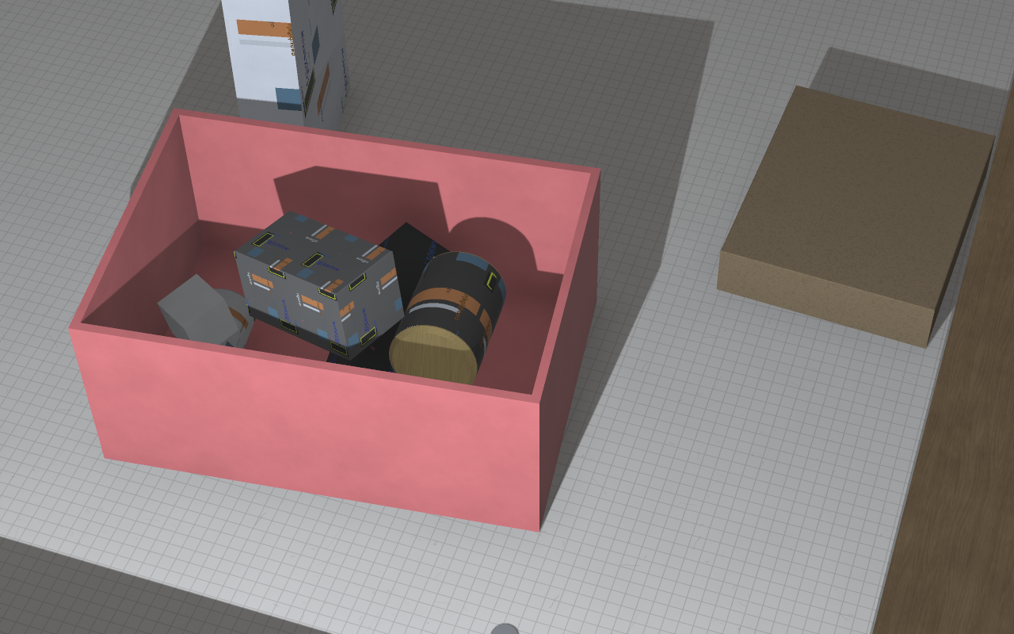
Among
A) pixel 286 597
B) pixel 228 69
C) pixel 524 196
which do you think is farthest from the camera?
pixel 228 69

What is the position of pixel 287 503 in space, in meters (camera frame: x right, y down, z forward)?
(-0.184, 0.156, 1.635)

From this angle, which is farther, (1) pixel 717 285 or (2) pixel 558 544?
(1) pixel 717 285

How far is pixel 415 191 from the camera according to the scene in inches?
67.34

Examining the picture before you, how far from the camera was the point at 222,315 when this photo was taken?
1.657 m

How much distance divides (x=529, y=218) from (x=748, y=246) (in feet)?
0.668

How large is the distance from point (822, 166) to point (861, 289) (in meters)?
0.156

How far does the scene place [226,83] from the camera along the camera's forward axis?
77.99 inches

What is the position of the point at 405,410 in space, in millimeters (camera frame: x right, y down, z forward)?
(-80, 73, 1527)

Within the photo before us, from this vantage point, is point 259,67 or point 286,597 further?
point 259,67

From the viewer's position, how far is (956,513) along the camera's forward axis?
109.04 inches

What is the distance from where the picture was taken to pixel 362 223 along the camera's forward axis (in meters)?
1.757

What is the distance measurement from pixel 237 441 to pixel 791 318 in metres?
0.514

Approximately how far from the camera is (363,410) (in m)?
1.539

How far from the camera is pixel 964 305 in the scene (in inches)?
119.20

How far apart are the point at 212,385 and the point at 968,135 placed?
0.763m

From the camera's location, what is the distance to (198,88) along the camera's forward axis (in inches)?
77.83
